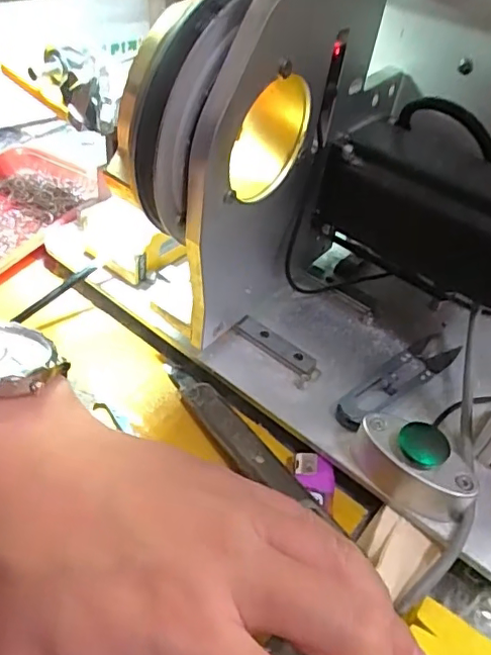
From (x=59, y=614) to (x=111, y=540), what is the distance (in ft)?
0.086

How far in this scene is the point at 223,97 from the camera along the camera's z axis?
210 millimetres

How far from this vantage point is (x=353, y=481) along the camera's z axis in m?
0.296

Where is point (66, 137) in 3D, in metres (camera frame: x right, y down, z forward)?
(-0.180, -0.190, 0.550)

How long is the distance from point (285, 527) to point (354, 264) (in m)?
0.242

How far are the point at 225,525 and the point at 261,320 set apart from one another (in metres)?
0.173

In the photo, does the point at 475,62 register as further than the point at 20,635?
Yes

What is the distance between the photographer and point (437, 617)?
0.220 meters

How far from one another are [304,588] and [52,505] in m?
0.088

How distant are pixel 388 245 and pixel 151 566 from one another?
0.250 m

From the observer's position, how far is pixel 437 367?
34.4 centimetres

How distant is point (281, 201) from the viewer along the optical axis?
0.292 metres

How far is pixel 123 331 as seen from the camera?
0.362m

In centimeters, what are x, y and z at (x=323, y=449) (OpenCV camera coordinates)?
(4.1, 6.4, 30.2)

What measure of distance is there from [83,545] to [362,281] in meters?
0.257

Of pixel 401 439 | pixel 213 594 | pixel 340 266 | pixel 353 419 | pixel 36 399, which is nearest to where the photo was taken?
pixel 213 594

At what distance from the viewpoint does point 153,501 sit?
193 mm

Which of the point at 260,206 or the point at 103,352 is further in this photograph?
the point at 103,352

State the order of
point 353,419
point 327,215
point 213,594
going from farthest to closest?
point 327,215 → point 353,419 → point 213,594

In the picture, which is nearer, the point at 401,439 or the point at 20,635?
the point at 20,635

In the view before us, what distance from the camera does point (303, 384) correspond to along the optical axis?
0.321 meters

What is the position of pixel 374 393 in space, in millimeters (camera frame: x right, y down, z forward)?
(72, 37, 321)

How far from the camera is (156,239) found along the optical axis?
1.163ft
